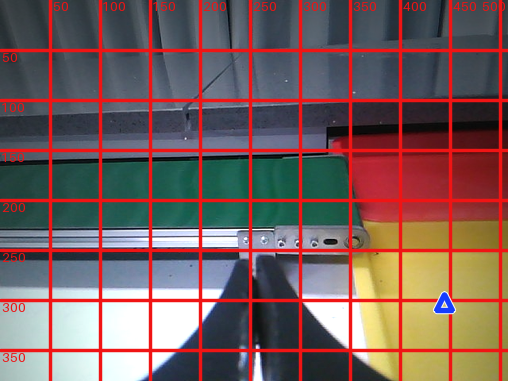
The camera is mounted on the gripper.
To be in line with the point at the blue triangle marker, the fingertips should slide 16.1 cm right.
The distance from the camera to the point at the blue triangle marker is 33.7 cm.
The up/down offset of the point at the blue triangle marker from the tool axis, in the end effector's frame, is 14.4 cm down.
